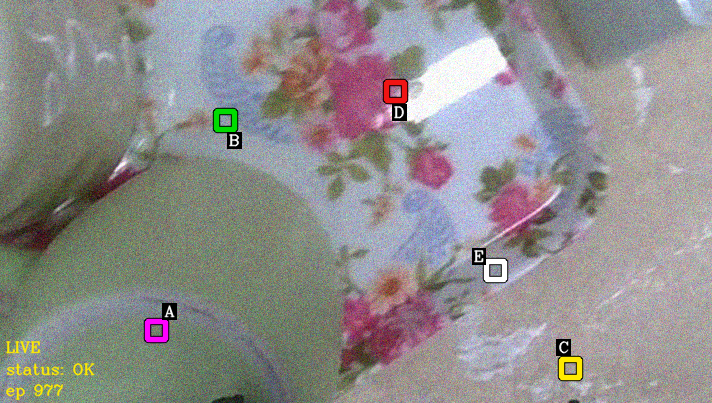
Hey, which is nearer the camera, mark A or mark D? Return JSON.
{"result": "mark A"}
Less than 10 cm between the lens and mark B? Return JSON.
{"result": false}
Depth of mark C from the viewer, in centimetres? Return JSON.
{"result_cm": 26.0}
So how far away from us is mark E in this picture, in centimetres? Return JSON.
{"result_cm": 24.0}
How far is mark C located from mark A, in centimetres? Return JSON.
{"result_cm": 16.3}
